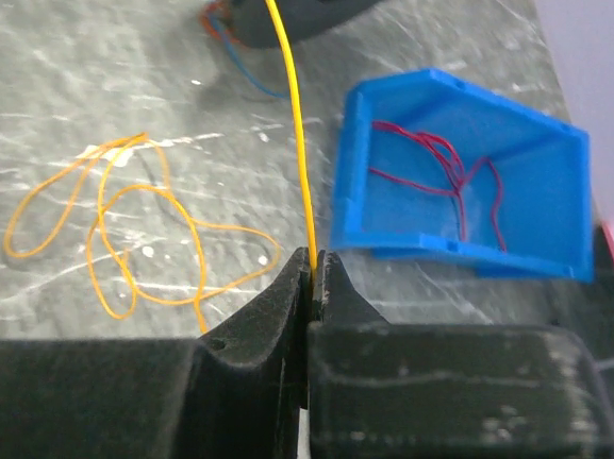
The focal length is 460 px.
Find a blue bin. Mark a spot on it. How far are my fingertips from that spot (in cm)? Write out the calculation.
Where the fingertips would meet: at (318, 259), depth: about 14.9 cm
Blue bin: at (395, 220), depth: about 47.2 cm
Ahead = object depth - fingertip depth = 47.2 - 14.9 = 32.3 cm
Right of the fingertips: about 6.6 cm
Down from the fingertips: about 0.0 cm
Total distance = sqrt(ahead^2 + right^2 + down^2) = sqrt(32.3^2 + 6.6^2 + 0.0^2) = 33.0 cm
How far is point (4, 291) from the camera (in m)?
0.317
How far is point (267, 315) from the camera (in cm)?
8.7
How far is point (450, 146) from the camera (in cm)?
49.7
